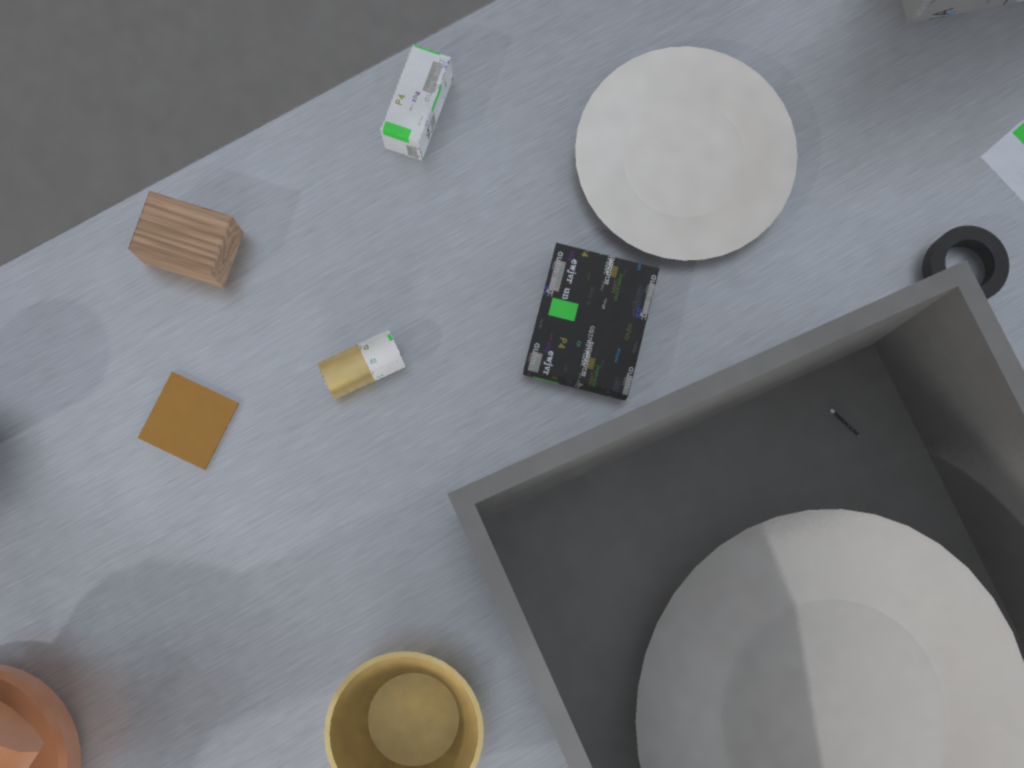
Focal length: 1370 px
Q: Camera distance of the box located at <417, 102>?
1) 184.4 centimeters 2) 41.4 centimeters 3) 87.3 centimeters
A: 3
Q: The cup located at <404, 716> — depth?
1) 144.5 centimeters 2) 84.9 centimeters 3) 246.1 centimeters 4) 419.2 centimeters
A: 2
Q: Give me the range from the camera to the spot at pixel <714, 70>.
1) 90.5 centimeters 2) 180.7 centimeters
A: 1
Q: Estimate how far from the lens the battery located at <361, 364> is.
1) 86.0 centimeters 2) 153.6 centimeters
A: 1
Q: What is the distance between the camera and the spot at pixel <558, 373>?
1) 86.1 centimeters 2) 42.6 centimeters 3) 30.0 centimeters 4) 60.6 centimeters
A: 1
